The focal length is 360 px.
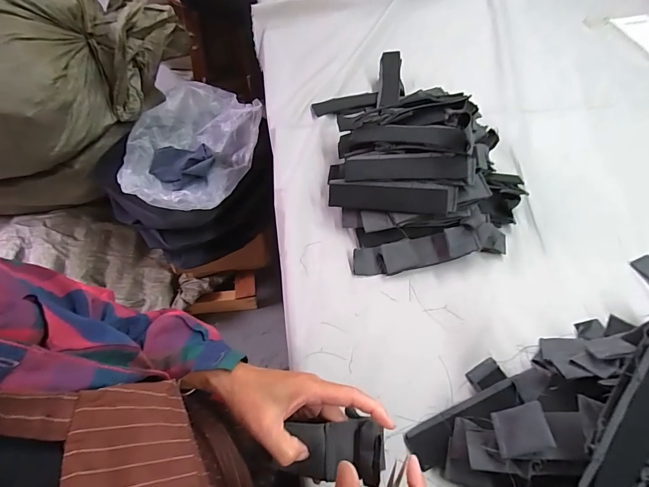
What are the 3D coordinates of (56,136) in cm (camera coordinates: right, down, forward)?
(-70.4, -28.2, 94.9)

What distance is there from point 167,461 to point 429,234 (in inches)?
17.96

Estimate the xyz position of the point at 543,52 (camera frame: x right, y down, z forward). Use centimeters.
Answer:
(55.4, -48.3, 91.4)

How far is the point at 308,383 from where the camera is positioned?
31.7 cm

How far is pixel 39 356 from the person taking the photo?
0.205 meters

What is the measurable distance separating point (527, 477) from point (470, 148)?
406 mm

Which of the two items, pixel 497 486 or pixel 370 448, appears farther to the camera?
pixel 497 486

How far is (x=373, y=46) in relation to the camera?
3.022ft

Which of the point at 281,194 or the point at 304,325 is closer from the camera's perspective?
the point at 304,325

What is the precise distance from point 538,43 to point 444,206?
727mm

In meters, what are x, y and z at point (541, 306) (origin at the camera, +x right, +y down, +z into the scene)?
(0.328, 0.095, 0.547)

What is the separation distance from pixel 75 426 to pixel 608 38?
139.5 centimetres

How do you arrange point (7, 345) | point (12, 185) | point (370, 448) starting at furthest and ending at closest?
point (12, 185) → point (370, 448) → point (7, 345)

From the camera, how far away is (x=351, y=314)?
53.0cm

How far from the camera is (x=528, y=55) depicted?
0.896 metres

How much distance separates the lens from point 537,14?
1039 mm

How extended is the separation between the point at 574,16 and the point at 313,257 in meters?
1.115

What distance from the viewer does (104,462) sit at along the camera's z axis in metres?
0.218

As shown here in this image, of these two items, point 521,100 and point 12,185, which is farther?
point 12,185

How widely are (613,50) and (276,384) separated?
1204mm

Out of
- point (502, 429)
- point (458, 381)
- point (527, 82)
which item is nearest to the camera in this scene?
point (502, 429)

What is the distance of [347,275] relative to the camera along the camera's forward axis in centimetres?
56.1

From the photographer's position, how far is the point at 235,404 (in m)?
0.312
